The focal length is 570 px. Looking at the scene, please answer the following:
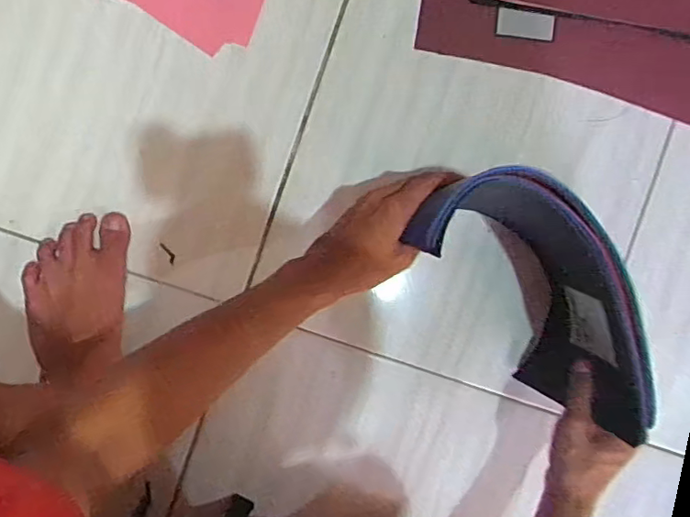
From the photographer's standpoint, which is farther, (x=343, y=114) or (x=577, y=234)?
(x=343, y=114)

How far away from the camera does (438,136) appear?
648 millimetres

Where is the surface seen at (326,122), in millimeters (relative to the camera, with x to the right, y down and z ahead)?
(-21, -150, 629)

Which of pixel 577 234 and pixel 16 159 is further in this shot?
pixel 16 159

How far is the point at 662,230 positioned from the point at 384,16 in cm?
41.2

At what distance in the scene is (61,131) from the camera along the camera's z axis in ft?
1.976

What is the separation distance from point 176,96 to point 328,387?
1.167 ft

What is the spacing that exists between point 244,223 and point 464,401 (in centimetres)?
31.3

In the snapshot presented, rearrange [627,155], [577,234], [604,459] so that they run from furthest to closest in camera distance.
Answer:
[627,155] → [604,459] → [577,234]

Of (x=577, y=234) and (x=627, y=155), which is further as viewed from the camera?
(x=627, y=155)

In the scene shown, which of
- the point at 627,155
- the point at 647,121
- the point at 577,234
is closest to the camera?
the point at 577,234

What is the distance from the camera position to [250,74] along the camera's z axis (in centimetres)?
62.0

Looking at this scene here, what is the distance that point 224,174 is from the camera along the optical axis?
0.623 metres

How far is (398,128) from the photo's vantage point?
2.128ft

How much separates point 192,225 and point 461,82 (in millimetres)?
334

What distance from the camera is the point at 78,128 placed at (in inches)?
23.78

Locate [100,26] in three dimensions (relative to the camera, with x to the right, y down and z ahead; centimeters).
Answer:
(-25.7, -24.4, 60.1)

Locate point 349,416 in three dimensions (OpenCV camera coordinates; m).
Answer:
(0.005, 0.175, 0.631)

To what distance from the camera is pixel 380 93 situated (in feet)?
2.091

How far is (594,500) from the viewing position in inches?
20.96

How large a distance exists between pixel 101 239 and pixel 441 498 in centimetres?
45.9

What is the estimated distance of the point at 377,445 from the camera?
0.629m

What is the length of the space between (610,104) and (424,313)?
0.300 m
